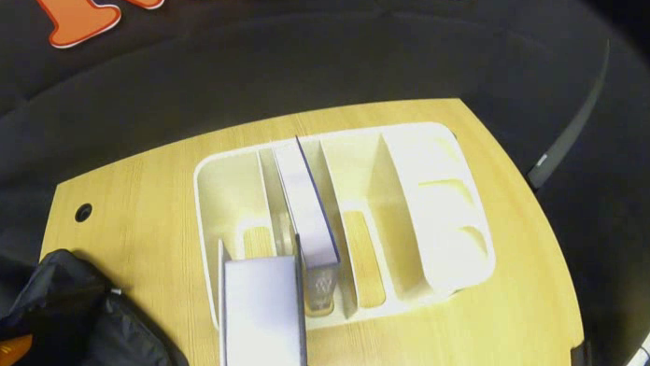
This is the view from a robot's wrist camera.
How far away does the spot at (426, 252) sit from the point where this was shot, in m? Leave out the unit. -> 0.31
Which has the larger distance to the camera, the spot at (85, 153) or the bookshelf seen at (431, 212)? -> spot at (85, 153)
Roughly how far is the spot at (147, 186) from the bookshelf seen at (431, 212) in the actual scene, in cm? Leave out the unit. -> 55
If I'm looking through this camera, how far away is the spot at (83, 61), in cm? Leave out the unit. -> 33
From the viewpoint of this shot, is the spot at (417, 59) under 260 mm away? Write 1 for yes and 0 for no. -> 0
